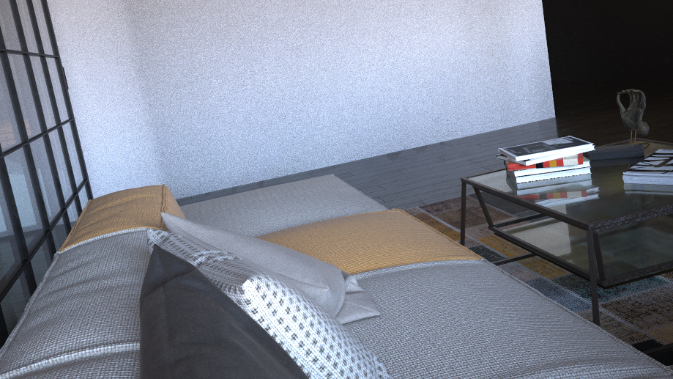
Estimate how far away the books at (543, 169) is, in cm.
231.1
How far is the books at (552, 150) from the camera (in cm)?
229.9
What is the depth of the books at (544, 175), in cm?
231.4
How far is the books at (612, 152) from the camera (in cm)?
237.8
